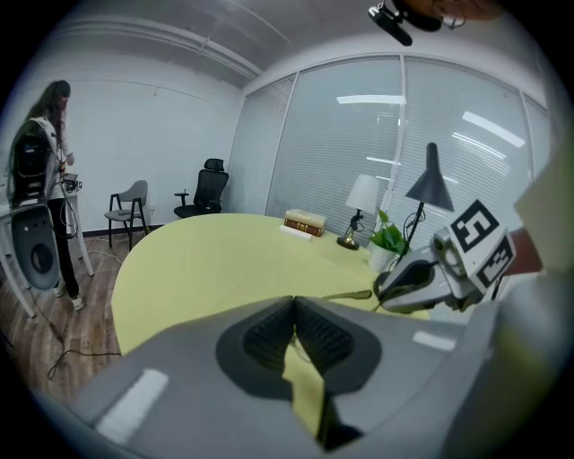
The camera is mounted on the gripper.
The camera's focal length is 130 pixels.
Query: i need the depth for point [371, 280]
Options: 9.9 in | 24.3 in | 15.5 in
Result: 15.5 in
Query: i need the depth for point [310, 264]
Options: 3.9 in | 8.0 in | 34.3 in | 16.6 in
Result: 16.6 in
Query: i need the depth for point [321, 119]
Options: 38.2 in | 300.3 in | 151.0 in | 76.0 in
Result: 38.2 in
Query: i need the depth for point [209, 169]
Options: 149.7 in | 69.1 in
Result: 69.1 in
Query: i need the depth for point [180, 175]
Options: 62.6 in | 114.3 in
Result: 62.6 in
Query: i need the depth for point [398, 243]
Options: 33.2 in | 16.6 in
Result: 16.6 in
